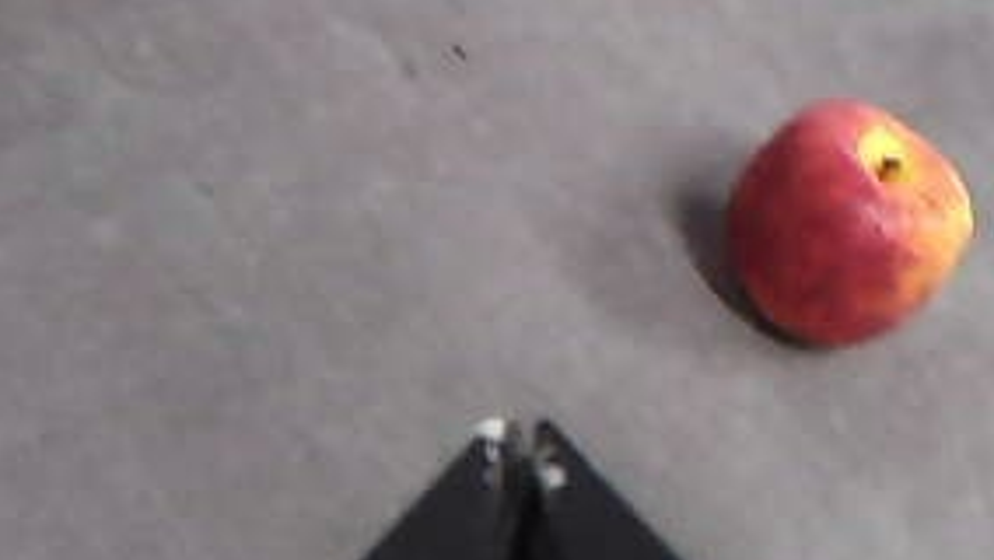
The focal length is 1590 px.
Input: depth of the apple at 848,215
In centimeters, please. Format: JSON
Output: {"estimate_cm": 47.0}
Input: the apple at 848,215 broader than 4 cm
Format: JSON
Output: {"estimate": true}
